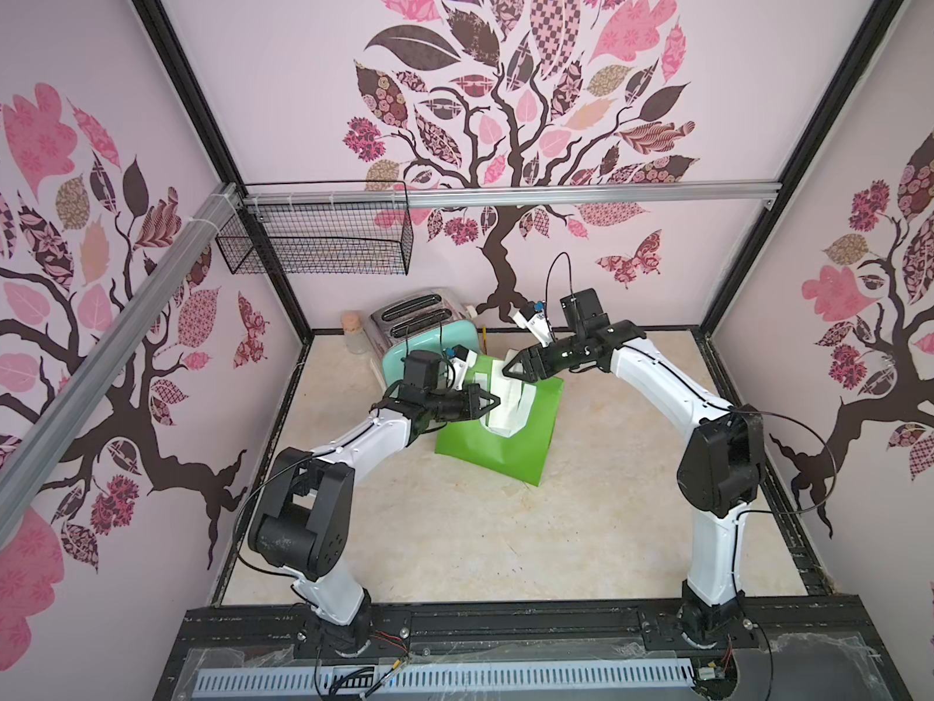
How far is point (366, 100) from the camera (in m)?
0.810
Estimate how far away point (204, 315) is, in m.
0.839
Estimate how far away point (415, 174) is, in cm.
92.5
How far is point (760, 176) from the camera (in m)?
0.952
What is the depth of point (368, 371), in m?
1.121
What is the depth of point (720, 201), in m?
0.999
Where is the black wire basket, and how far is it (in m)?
(256, 239), 0.978 m
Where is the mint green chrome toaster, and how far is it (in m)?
(435, 319), 1.004 m
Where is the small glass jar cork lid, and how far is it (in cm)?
(353, 321), 110.5 cm
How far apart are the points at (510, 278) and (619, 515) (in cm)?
65.5
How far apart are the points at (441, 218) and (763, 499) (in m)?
0.960
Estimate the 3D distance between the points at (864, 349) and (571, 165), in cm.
66.1
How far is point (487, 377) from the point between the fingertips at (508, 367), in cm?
4.7
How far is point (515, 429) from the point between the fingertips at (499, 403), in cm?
6.3
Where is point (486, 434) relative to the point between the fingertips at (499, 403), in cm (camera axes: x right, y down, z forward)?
-2.7, 6.4, 0.1
